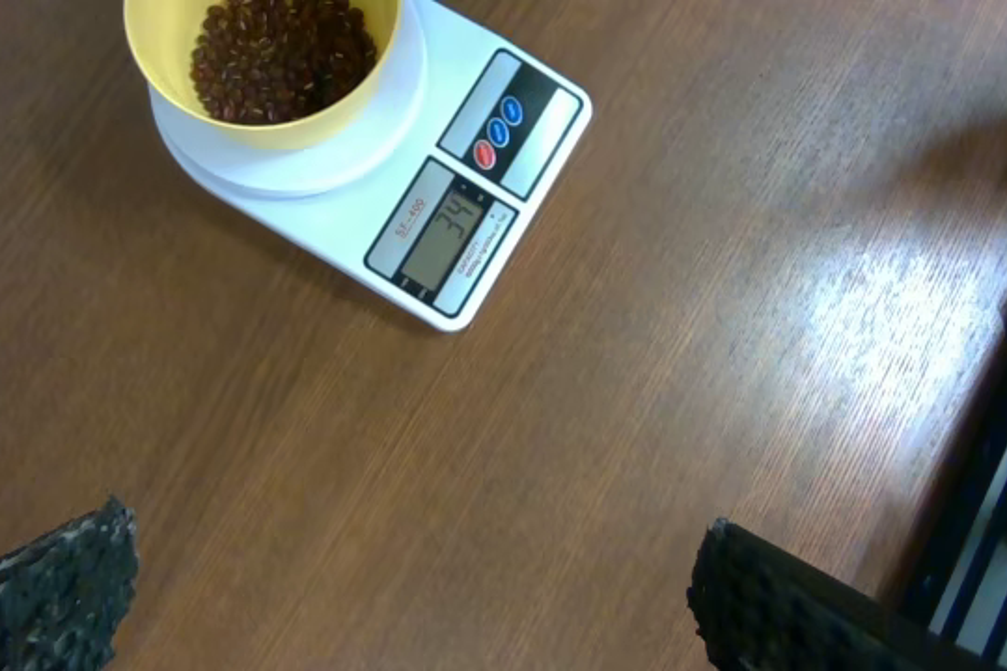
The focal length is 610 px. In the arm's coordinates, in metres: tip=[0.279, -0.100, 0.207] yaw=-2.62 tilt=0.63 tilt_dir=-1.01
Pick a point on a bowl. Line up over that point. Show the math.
Bowl: pixel (155, 28)
Going straight down, the gripper lands at: (432, 476)
Gap right in the picture ≈ -0.126 m
Gap up in the picture ≈ 0.199 m
Picture right, in the arm's axes = (cos(yaw), sin(yaw)) = (cos(-2.62), sin(-2.62)) = (-0.867, -0.498)
Picture up, in the arm's axes = (-sin(yaw), cos(yaw)) = (0.498, -0.867)
Move = gap right · picture right + gap up · picture up = -0.126 · (-0.867, -0.498) + 0.199 · (0.498, -0.867) = (0.208, -0.110) m
New position = tip + move = (0.279, -0.100) + (0.208, -0.110) = (0.487, -0.210) m
Distance to move = √(0.208² + (-0.110)²) = 0.235 m
Lined up already (within 0.02 m)? 0.235 ≥ 0.02, so no
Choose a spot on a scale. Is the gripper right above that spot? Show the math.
Scale: pixel (409, 198)
Going straight down, the gripper lands at: (432, 476)
Gap right in the picture ≈ -0.012 m
Gap up in the picture ≈ 0.141 m
Picture right, in the arm's axes = (cos(yaw), sin(yaw)) = (cos(-2.62), sin(-2.62)) = (-0.867, -0.498)
Picture up, in the arm's axes = (-sin(yaw), cos(yaw)) = (0.498, -0.867)
Move = gap right · picture right + gap up · picture up = -0.012 · (-0.867, -0.498) + 0.141 · (0.498, -0.867) = (0.081, -0.116) m
New position = tip + move = (0.279, -0.100) + (0.081, -0.116) = (0.360, -0.216) m
Distance to move = √(0.081² + (-0.116)²) = 0.141 m
Lined up (within 0.02 m)? 0.141 ≥ 0.02, so no
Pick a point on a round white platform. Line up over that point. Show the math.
Round white platform: pixel (301, 174)
Going straight down, the gripper lands at: (432, 476)
Gap right in the picture ≈ -0.066 m
Gap up in the picture ≈ 0.146 m
Picture right, in the arm's axes = (cos(yaw), sin(yaw)) = (cos(-2.62), sin(-2.62)) = (-0.867, -0.498)
Picture up, in the arm's axes = (-sin(yaw), cos(yaw)) = (0.498, -0.867)
Move = gap right · picture right + gap up · picture up = -0.066 · (-0.867, -0.498) + 0.146 · (0.498, -0.867) = (0.130, -0.094) m
New position = tip + move = (0.279, -0.100) + (0.130, -0.094) = (0.409, -0.194) m
Distance to move = √(0.130² + (-0.094)²) = 0.160 m
Lined up already (within 0.02 m)? 0.160 ≥ 0.02, so no
